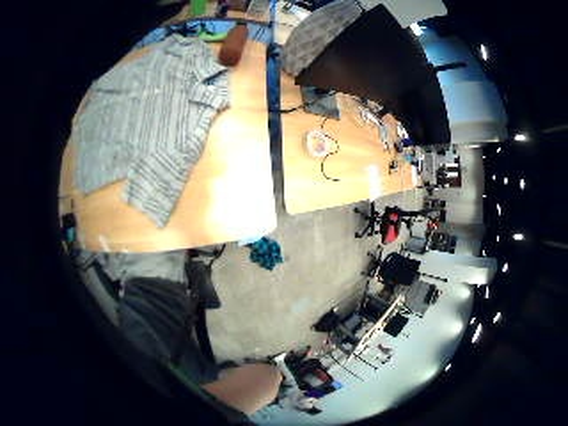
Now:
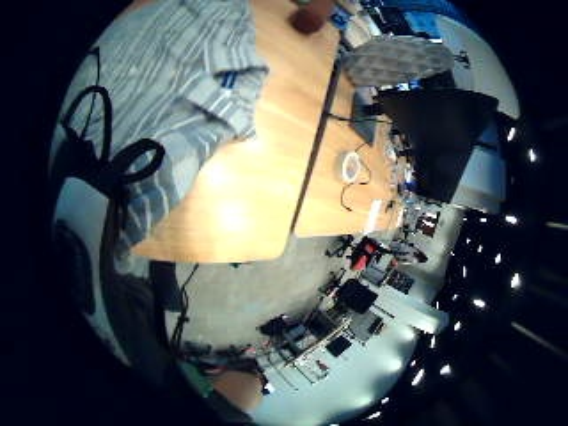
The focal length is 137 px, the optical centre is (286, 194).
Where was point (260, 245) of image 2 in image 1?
[254, 223]
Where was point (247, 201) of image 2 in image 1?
[234, 193]
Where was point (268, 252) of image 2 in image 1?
[264, 228]
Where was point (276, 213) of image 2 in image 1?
[258, 197]
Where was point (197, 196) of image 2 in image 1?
[201, 198]
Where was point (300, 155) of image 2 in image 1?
[262, 151]
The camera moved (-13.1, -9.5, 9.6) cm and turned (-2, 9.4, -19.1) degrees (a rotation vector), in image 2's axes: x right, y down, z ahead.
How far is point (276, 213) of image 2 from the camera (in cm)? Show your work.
Same point in image 1: (258, 197)
Lens distortion: small
With the camera's turn undone = (258, 197) rotated by (2, -9.4, 19.1) degrees = (235, 179)
Disparity in x = 235 - 276 = -41 px
Pixels from centre = 235 - 286 = -51 px
Depth = (focal length × move right - pixels from centre × move ahead) / disparity = (137 × (-13.1) - (-51) × 9.6) / (-41) = (-1794.7 - (-489.6)) / (-41) = -1305.1 / (-41) = 31.8 cm
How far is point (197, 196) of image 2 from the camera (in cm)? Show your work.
Same point in image 1: (201, 198)
Lens distortion: too large to triangulate
Depth ≈ 21.8 cm
